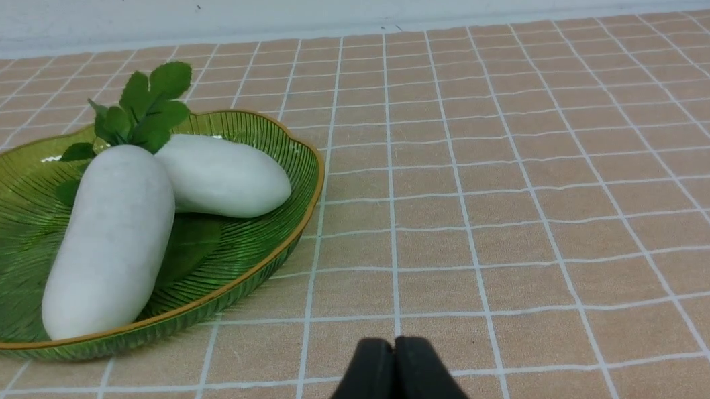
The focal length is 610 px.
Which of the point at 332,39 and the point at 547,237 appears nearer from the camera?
the point at 547,237

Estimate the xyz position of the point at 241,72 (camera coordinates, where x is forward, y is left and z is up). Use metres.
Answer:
(0.673, 0.123, 0.138)

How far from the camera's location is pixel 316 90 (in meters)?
0.613

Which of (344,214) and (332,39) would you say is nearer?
(344,214)

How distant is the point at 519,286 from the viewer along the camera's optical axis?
34.0 centimetres

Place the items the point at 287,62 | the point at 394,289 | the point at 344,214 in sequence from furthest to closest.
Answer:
1. the point at 287,62
2. the point at 344,214
3. the point at 394,289

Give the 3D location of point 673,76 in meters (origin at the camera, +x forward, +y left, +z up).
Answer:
(0.563, -0.295, 0.114)

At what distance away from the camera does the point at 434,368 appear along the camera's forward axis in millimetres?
98

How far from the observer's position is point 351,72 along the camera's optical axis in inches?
25.37

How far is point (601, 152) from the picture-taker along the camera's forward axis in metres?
0.457

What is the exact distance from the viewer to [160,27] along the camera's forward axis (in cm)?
77.3

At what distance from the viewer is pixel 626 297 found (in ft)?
1.065

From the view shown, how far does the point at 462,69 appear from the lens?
62.5 centimetres

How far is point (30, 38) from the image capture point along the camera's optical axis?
2.584 feet

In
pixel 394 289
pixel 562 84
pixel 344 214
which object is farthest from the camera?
pixel 562 84

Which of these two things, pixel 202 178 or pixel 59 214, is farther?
pixel 59 214

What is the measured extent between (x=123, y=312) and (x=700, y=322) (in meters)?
0.296

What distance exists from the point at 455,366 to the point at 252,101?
1.252ft

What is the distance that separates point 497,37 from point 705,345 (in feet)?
1.559

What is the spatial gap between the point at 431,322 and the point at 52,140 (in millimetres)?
307

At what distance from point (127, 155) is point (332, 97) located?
26.5 centimetres

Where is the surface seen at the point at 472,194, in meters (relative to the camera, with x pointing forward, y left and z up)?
(0.424, -0.082, 0.003)

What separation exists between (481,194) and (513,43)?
1.035 ft
